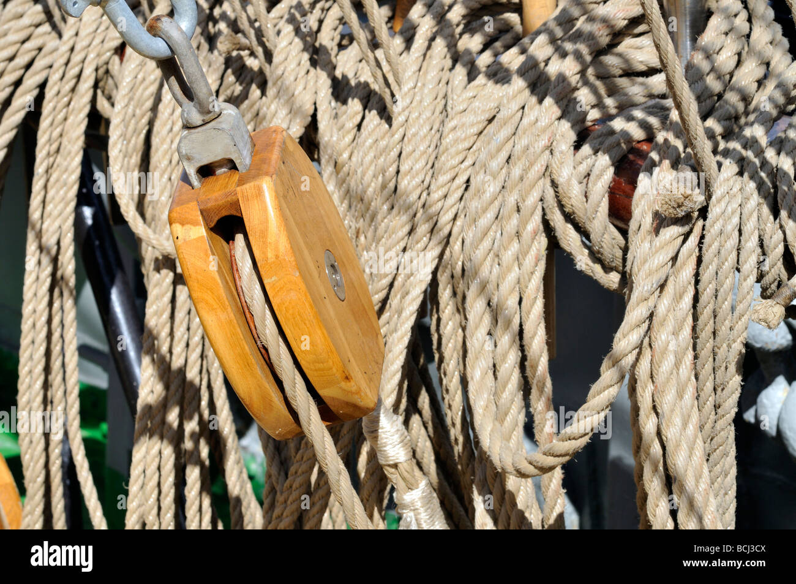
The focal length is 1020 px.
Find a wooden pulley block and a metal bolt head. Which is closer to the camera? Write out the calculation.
Wooden pulley block: at (288, 282), depth ≈ 62.6 cm
Metal bolt head: at (334, 275), depth ≈ 69.9 cm
Depths: 62.6 < 69.9
Closer to the camera: wooden pulley block
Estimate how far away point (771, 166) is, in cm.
76.5
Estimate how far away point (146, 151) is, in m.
0.98
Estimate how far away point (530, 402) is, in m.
0.84
